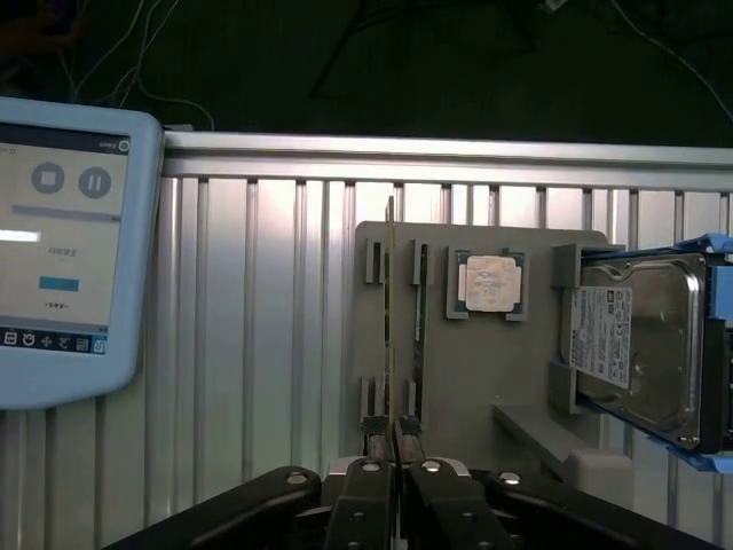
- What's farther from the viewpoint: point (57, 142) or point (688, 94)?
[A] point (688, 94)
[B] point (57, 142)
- [A] point (688, 94)
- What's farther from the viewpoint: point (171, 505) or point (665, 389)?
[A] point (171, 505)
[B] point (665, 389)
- [A] point (171, 505)
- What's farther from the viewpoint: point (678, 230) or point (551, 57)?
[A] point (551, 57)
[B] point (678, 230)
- [A] point (551, 57)
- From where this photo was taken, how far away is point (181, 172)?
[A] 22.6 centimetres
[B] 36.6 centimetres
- [B] 36.6 centimetres
